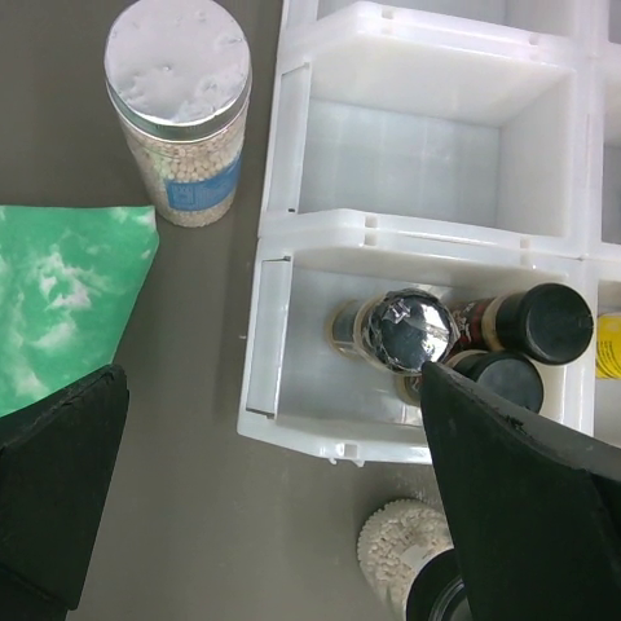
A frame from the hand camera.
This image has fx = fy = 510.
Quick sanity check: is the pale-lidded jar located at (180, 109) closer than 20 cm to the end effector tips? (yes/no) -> yes
